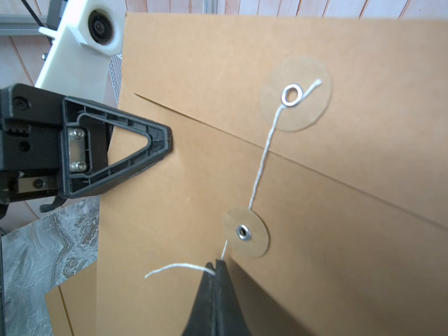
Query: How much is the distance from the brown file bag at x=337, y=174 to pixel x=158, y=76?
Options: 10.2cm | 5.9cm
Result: 10.2cm
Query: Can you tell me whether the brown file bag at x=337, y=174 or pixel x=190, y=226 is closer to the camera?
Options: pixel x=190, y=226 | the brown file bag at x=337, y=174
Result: the brown file bag at x=337, y=174
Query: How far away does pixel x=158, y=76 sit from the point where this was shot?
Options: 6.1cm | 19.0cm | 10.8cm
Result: 10.8cm
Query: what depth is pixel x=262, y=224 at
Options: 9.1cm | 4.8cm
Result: 9.1cm
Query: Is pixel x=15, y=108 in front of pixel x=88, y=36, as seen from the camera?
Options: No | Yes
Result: Yes
